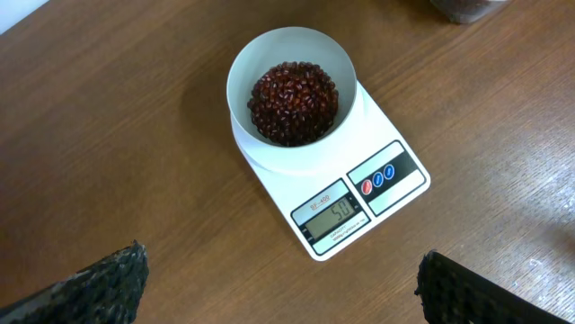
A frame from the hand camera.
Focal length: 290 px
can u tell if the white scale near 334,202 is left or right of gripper right
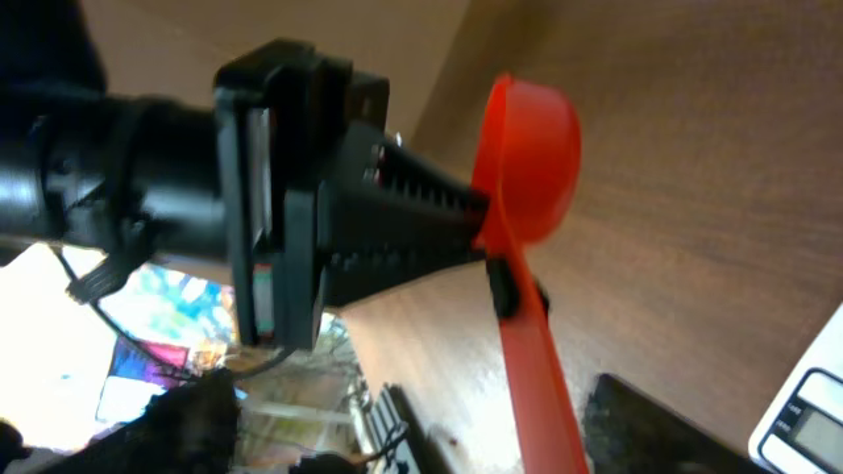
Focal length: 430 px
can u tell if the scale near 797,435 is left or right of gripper right
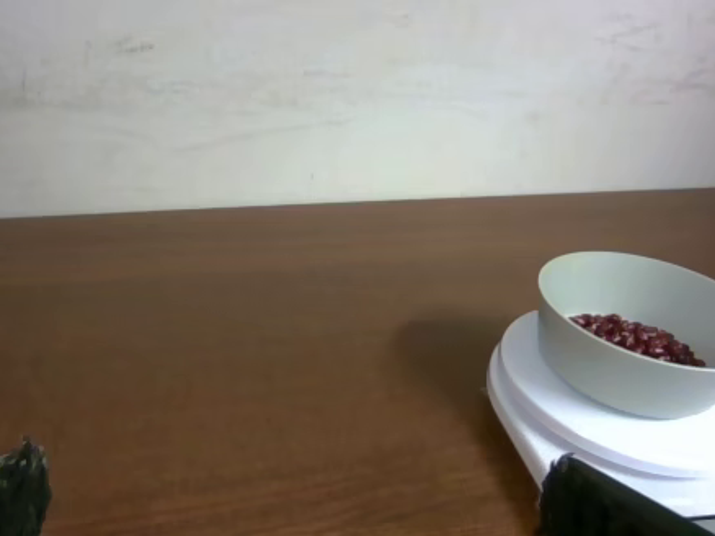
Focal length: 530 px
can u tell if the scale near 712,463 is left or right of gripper right
